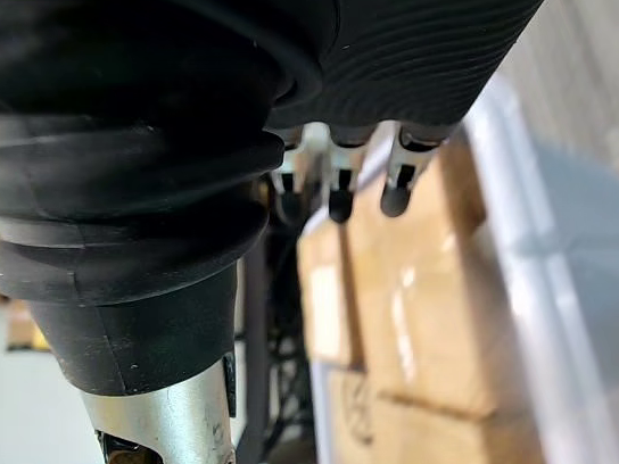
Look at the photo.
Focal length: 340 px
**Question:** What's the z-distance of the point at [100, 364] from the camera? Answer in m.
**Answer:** Approximately 0.064 m.

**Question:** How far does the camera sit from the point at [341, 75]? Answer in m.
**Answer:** Approximately 0.080 m.

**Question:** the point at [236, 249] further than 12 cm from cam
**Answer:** No.

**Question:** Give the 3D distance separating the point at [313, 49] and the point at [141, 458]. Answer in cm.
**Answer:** Approximately 9.4 cm.

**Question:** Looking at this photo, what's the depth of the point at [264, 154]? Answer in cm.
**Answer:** Approximately 6.6 cm.

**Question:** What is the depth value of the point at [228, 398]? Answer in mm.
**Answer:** Approximately 87 mm.

